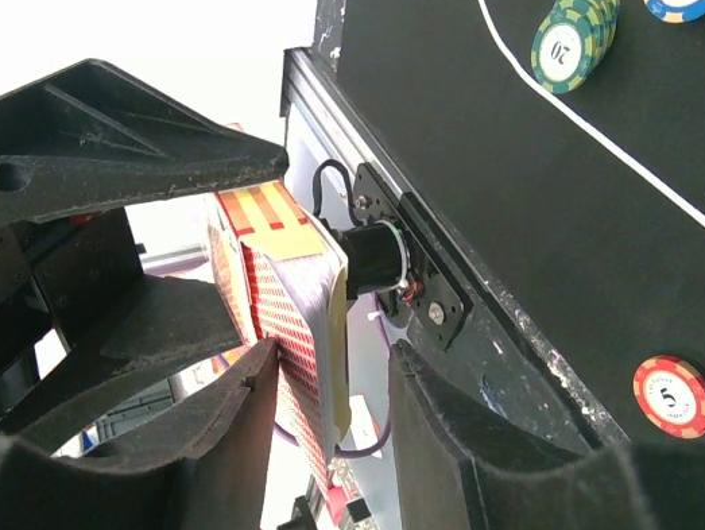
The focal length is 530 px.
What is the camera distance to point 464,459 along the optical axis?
0.220ft

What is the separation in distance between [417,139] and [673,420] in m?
0.277

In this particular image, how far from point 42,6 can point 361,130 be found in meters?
0.330

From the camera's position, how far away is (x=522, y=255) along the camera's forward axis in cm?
36.2

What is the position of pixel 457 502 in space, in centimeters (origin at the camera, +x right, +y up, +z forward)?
(1.3, -2.9, 6.3)

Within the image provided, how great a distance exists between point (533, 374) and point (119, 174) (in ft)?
1.065

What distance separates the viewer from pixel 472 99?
0.373 metres

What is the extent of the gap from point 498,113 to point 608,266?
123 mm

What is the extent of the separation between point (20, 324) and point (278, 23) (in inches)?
21.07

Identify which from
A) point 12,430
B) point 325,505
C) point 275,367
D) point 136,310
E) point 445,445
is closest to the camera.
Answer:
point 445,445

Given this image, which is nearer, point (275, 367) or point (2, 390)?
point (275, 367)

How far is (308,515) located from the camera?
1022 mm

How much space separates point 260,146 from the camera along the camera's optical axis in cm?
17.3

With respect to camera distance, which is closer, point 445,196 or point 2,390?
point 2,390

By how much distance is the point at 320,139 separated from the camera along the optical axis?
2.088 ft

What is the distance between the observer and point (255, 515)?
0.107 m

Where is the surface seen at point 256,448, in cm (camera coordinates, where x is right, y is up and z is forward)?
(-2.0, -3.8, 10.7)

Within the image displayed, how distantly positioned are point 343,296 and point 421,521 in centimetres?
6.4

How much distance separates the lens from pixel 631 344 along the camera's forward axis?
296 mm

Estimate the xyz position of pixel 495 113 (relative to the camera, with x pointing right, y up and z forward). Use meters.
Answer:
(0.095, 0.100, 0.355)

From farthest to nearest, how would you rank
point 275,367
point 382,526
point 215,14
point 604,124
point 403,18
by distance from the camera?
point 382,526, point 215,14, point 403,18, point 604,124, point 275,367

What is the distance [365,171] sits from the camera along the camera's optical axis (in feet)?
1.747

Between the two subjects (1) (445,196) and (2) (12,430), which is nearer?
(2) (12,430)
